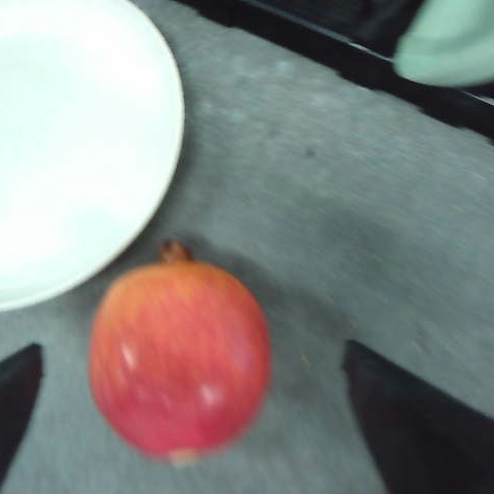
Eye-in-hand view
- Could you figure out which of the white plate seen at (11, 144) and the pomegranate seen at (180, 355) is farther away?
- Seen from the camera, of the white plate seen at (11, 144) and the pomegranate seen at (180, 355) the further one is the white plate.
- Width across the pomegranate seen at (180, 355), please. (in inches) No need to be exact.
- A grasp on the pomegranate seen at (180, 355) requires a jaw opening of about 3 in.
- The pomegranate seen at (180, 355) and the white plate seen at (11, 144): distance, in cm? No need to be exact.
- Taking depth into account, the pomegranate seen at (180, 355) and the white plate seen at (11, 144) are 18 cm apart.
